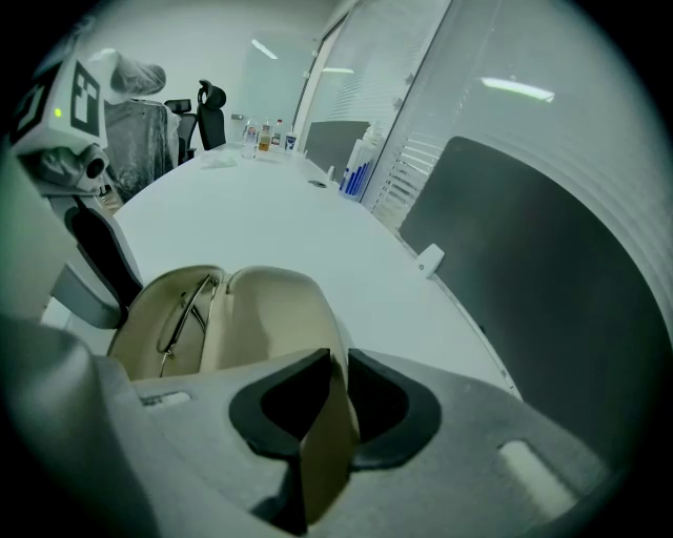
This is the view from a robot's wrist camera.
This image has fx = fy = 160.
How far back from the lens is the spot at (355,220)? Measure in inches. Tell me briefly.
The distance between the lens and the spot at (355,220) is 14.8 inches.

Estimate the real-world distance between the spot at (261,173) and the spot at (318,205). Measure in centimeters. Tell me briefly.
distance from the spot at (261,173) to the spot at (318,205) is roughly 26.2 centimeters

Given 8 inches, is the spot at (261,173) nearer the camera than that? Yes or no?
No.

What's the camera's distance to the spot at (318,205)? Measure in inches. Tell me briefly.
The camera is separated from the spot at (318,205) by 14.6 inches.

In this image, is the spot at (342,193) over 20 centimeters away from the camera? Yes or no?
Yes.

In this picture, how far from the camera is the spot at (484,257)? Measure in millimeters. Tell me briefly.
The distance from the camera to the spot at (484,257) is 189 millimeters.

